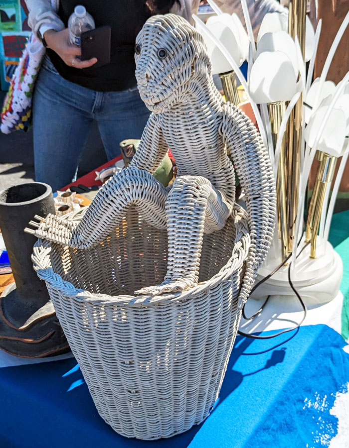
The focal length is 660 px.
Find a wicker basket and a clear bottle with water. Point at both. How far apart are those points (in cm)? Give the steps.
Wicker basket: at (147, 333), depth ≈ 85.8 cm
Clear bottle with water: at (79, 24), depth ≈ 140.0 cm
Difference in the image plane ≈ 58.9 cm
Depth difference = 140.0 - 85.8 = 54.2 cm
Total distance = sqrt(difference in the image plane^2 + depth difference^2) = sqrt(58.9^2 + 54.2^2) = 80.0 cm
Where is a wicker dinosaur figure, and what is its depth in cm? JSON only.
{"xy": [193, 155], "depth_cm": 97.3}
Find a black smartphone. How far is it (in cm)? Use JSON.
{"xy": [96, 45], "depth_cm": 139.0}
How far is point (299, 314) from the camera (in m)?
1.14
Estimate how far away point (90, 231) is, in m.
0.98
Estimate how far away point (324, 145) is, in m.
1.05
